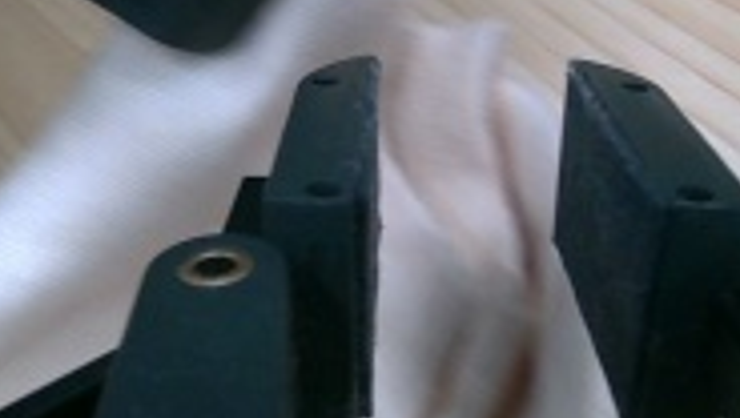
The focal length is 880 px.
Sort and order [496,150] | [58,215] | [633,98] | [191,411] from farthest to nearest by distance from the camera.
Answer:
[496,150] → [58,215] → [633,98] → [191,411]

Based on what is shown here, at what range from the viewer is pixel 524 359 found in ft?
0.409

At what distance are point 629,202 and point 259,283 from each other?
0.112 ft

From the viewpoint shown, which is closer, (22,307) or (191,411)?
(191,411)

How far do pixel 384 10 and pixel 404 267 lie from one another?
37 millimetres

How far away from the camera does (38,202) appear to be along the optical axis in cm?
11.0

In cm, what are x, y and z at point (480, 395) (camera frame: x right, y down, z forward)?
(1.5, 2.5, 12.1)

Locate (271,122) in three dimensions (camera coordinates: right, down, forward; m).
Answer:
(-0.013, -0.012, 0.117)

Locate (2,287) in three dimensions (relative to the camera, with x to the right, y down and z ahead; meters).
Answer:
(-0.045, 0.009, 0.110)

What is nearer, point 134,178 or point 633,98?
point 633,98

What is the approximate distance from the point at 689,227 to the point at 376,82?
0.128 ft

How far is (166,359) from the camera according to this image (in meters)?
0.061

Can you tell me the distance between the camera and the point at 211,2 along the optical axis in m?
0.111

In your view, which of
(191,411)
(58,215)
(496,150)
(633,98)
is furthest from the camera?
(496,150)

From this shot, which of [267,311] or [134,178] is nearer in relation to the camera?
[267,311]

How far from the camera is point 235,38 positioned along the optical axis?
0.386 ft

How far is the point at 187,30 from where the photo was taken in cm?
11.3

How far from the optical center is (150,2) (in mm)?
111

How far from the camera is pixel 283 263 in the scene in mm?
70

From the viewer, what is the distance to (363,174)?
0.079 meters

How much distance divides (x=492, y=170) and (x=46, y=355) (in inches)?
2.81

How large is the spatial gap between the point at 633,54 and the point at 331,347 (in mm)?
116

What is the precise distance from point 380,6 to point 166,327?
6.8cm
